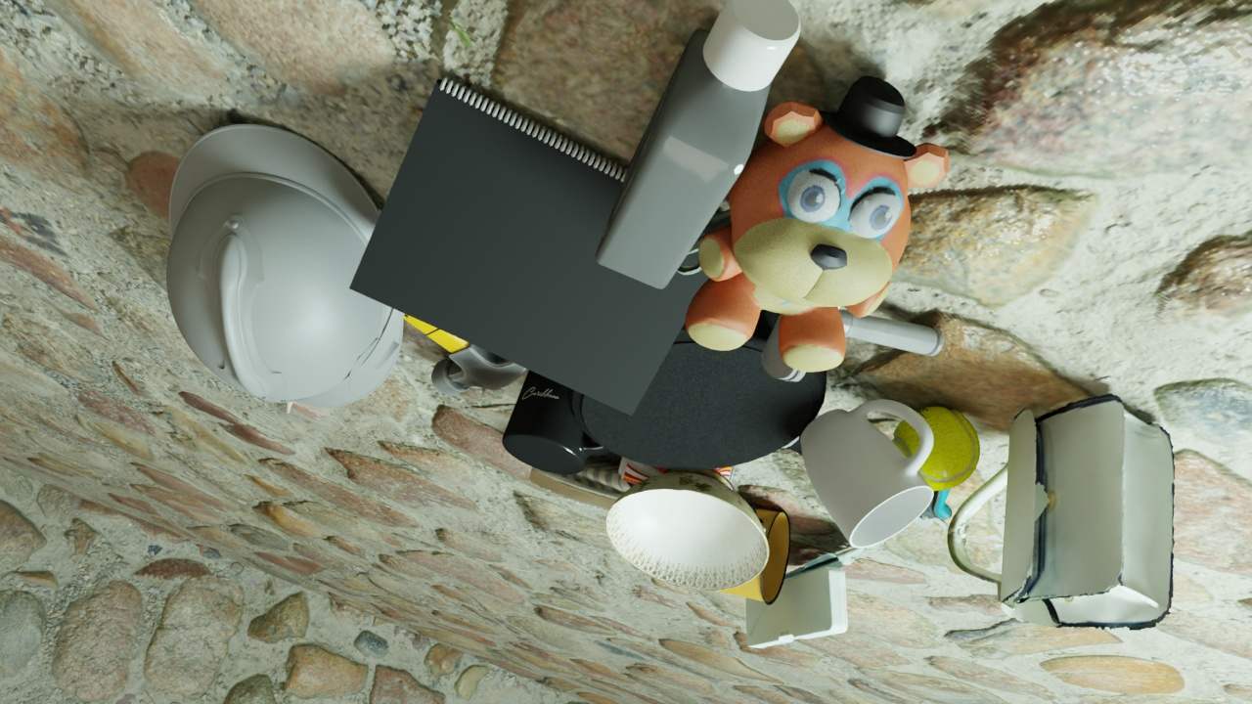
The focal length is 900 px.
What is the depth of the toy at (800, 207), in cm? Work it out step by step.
Opposite edges: (874, 76), (729, 350)
Physical span ≈ 17.1 cm
Apparent span = sqrt((874 - 729)^2 + (350 - 76)^2) = 310 px
Depth = focal length * physical span / apparent span = 900 * 17.1 / 310 = 49.6 cm
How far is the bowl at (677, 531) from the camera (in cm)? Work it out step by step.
Opposite edges: (606, 530), (764, 530)
Physical span ≈ 14.3 cm
Apparent span = 764 - 606 = 158 px
Depth = focal length * physical span / apparent span = 900 * 14.3 / 158 = 81.5 cm
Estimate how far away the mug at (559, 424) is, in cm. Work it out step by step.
Opposite edges: (511, 412), (607, 453)
Physical span ≈ 9.4 cm
Apparent span = sqrt((607 - 511)^2 + (453 - 412)^2) = 104 px
Depth = focal length * physical span / apparent span = 900 * 9.4 / 104 = 81.3 cm
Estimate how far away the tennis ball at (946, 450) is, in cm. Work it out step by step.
Opposite edges: (918, 410), (970, 475)
Physical span ≈ 6.4 cm
Apparent span = sqrt((970 - 918)^2 + (475 - 410)^2) = 83 px
Depth = focal length * physical span / apparent span = 900 * 6.4 / 83 = 69.4 cm
